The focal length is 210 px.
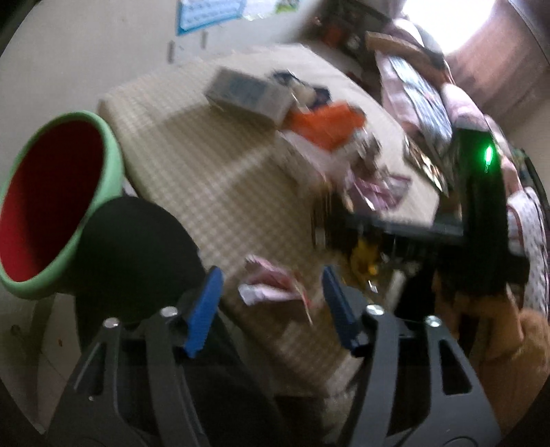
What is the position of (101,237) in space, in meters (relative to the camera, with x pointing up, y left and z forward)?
(-0.015, 0.120, 0.111)

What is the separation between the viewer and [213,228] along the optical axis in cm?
20.8

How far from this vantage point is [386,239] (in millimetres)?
117

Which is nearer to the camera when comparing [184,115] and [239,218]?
[239,218]

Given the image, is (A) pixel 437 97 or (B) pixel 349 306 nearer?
(B) pixel 349 306

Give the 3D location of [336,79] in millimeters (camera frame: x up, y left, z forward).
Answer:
(335, -155, 426)

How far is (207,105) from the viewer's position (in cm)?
26.9

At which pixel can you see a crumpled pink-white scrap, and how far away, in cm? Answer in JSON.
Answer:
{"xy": [272, 289], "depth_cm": 16.1}

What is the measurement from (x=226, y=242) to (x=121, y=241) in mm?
106

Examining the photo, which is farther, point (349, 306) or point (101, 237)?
point (101, 237)

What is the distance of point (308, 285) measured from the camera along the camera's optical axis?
21.5 centimetres

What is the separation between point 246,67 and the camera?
33.8cm

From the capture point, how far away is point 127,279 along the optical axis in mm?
112

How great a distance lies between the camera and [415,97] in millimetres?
520

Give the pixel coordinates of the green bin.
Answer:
(58, 206)

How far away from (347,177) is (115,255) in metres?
0.220

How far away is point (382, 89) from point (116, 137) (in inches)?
38.32

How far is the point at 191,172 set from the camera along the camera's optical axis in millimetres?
223

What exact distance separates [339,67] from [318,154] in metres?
1.927
